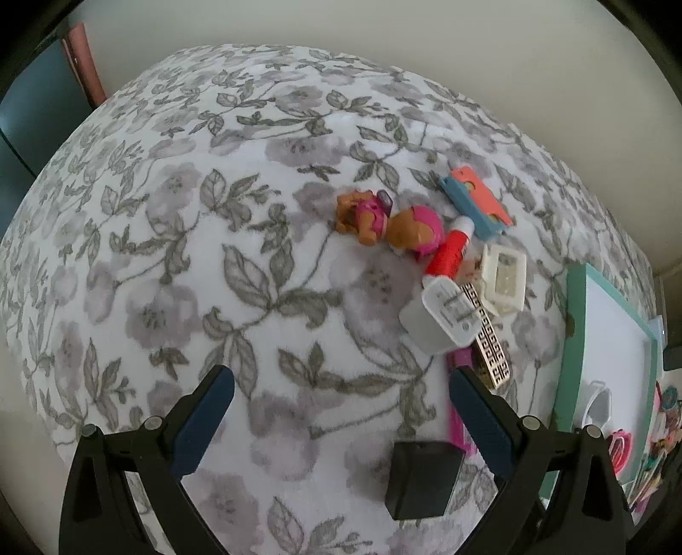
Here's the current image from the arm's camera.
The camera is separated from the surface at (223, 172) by 205 mm.
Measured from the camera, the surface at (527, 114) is 275 mm away.
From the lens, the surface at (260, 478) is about 136 mm away.
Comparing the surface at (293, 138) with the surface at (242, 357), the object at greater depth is the surface at (293, 138).
